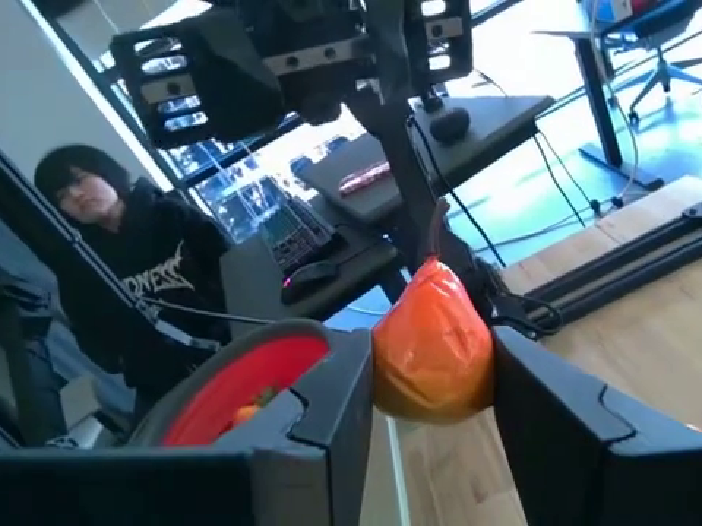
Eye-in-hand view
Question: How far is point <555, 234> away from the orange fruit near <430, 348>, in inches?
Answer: 92.4 inches

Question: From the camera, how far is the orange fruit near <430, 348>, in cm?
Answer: 9.4 centimeters

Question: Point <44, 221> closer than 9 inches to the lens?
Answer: Nope

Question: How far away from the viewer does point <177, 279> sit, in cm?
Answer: 147.2 centimeters

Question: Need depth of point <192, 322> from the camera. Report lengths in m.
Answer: 0.634 meters

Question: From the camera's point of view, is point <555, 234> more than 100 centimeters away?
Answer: Yep

